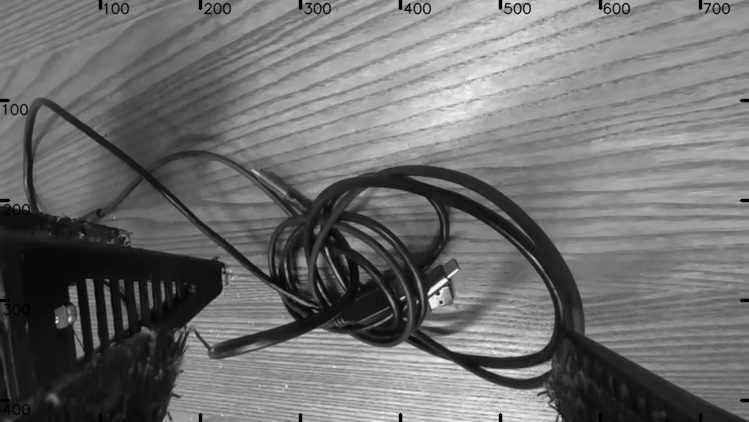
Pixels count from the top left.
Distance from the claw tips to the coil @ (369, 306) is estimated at 0.108 meters.
